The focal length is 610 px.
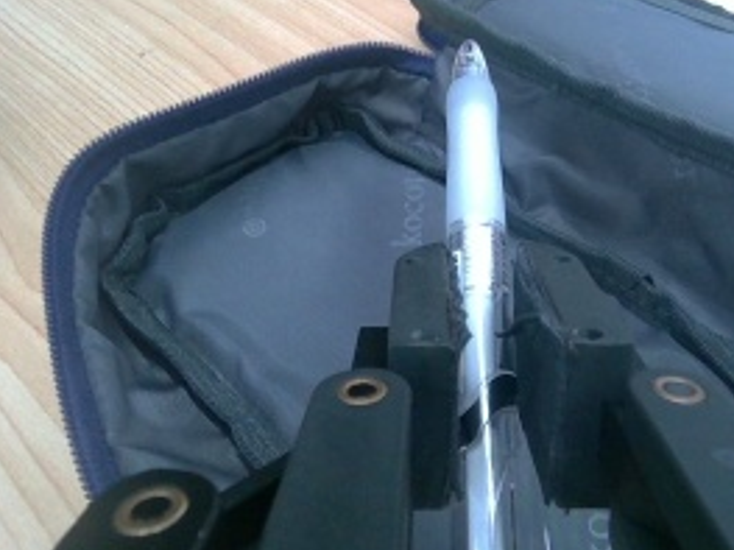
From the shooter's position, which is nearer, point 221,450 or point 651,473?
point 651,473

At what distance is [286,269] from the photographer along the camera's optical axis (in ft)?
0.558

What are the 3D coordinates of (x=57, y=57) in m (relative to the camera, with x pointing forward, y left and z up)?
(0.268, 0.130, 0.092)

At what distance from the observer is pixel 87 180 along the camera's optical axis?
154mm

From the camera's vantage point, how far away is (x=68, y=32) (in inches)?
10.97

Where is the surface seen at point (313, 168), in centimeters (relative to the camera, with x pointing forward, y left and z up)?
(19.2, 1.6, 3.3)

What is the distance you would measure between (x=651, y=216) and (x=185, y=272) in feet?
0.413

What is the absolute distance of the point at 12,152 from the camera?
236 mm

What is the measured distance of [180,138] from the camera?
0.552 feet

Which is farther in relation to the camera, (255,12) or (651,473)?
(255,12)

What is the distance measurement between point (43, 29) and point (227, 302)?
0.649 ft

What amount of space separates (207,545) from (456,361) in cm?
3.4

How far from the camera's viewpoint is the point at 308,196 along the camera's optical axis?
18.5 cm

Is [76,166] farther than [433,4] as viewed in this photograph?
No

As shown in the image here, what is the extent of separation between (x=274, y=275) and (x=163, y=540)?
11.7 cm

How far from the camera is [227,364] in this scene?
154 mm

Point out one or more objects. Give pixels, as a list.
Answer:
- clear pen [475,188]

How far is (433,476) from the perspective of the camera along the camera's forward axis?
0.078 meters
